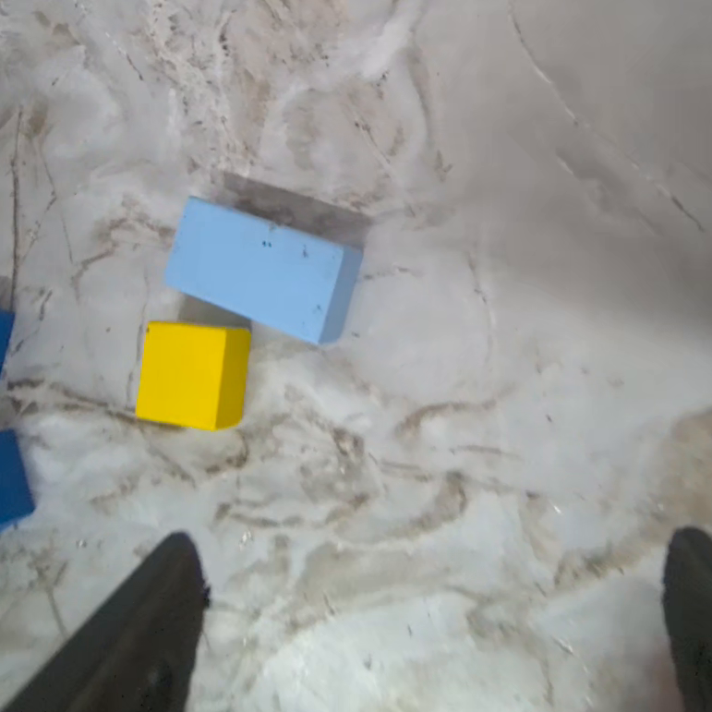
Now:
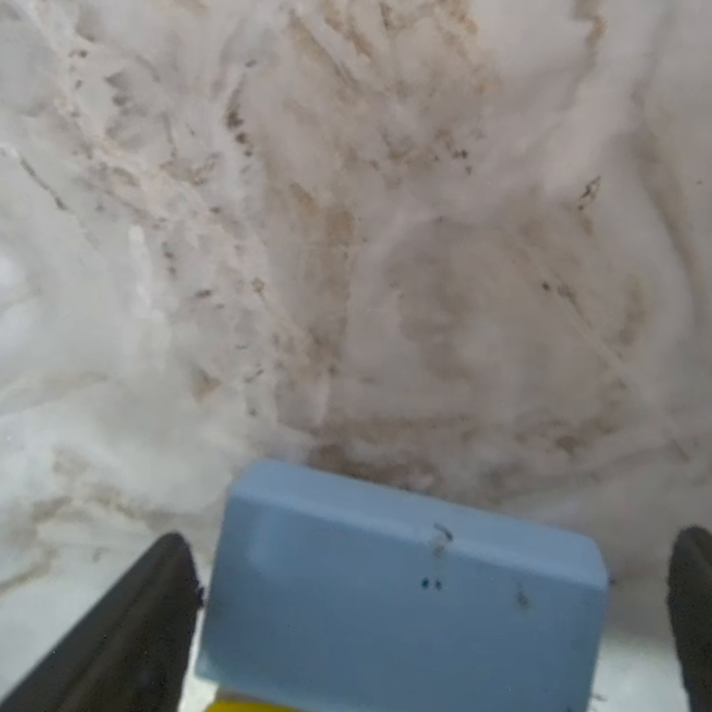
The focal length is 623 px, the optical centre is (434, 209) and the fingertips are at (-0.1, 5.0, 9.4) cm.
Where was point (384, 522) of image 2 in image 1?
[253, 218]
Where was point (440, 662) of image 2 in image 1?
[267, 282]
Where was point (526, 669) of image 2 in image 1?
[304, 286]
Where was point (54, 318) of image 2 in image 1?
[131, 132]
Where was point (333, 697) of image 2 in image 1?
[220, 296]
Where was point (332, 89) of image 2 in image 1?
[269, 23]
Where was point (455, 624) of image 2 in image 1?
[275, 263]
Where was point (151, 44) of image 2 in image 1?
[191, 1]
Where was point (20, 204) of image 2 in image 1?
[123, 77]
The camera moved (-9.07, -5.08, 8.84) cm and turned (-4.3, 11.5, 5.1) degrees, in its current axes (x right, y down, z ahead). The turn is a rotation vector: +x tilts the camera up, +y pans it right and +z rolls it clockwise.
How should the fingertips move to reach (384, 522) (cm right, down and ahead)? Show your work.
Match in image 1: (253, 218)
Lens distortion: small
Corrected for the turn = (253, 218) rotated by (4.3, -11.5, -5.1) degrees = (106, 193)
Shift in y = 193 − 522 = -329 px
Pixels from centre = 193 − 209 = -16 px
Depth = (focal length × move down − pixels from centre × move ahead) / shift = (623 × (-5.08) − (-16) × 8.84) / (-329) = (-3164.84 − (-141.44)) / (-329) = -3023.4 / (-329) = 9.2 cm
Right of the camera ≈ -0.7 cm
Down from the camera ≈ 4.3 cm
Offset = (right, down, depth) − fingertips = (-0.7, 4.3, 9.2) − (-0.1, 5.0, 9.4) = (-0.6, -0.7, -0.2) cm
Between the fingers? yes
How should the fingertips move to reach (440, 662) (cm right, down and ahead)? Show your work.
Match in image 1: (267, 282)
Lens distortion: small
Corrected for the turn = (267, 282) rotated by (4.3, -11.5, -5.1) degrees = (131, 260)
Shift in y = 260 − 662 = -402 px
Pixels from centre = 260 − 209 = 51 px
Depth = (focal length × move down − pixels from centre × move ahead) / shift = (623 × (-5.08) − 51 × 8.84) / (-402) = (-3164.84 − 450.84) / (-402) = -3615.68 / (-402) = 9.0 cm
Right of the camera ≈ 0.1 cm
Down from the camera ≈ 6.1 cm
Offset = (right, down, depth) − fingertips = (0.1, 6.1, 9.0) − (-0.1, 5.0, 9.4) = (0.2, 1.1, -0.4) cm
Between the fingers? yes
